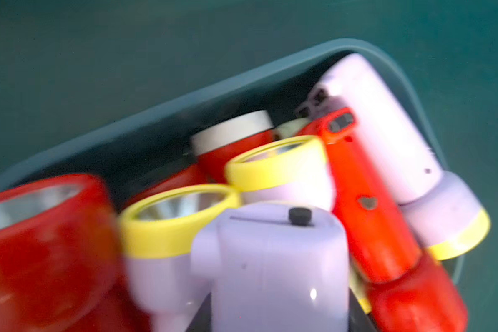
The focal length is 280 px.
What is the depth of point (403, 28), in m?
0.28
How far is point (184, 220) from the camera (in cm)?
10.1
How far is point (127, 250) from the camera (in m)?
0.10
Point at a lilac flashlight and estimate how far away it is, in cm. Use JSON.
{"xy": [275, 268], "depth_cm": 6.6}
